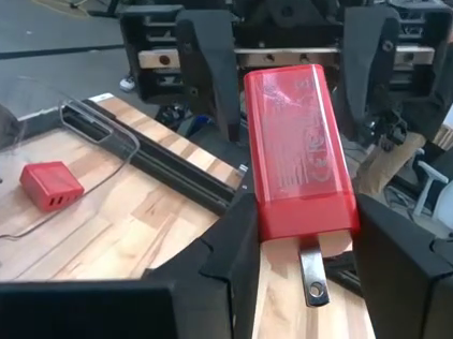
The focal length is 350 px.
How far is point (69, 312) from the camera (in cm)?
3.5
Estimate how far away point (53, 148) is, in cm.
50.7
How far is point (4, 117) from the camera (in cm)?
45.4
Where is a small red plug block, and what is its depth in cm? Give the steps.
Position in the image: (54, 189)
Edges: (34, 163), (66, 205)
Apparent size = √((66 - 34)² + (205 - 163)²) = 53 px
Actual size ≈ 6.3 cm
Distance = focal length × actual size / apparent size = 350 × 6.3 / 53 = 41.6 cm
